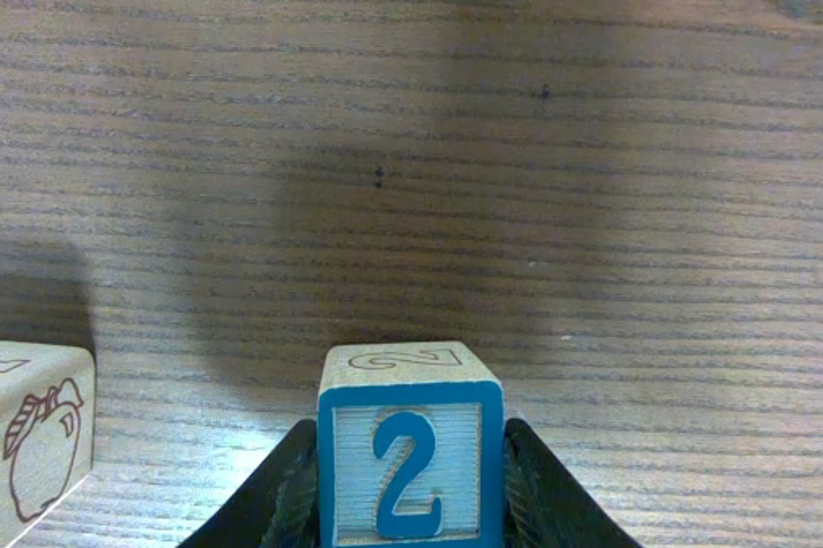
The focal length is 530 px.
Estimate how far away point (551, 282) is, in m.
0.113
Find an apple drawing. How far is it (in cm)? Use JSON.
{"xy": [43, 436], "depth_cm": 9.6}
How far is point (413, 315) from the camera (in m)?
0.113
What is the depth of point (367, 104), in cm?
10.8
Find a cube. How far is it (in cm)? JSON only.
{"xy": [409, 394], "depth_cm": 8.0}
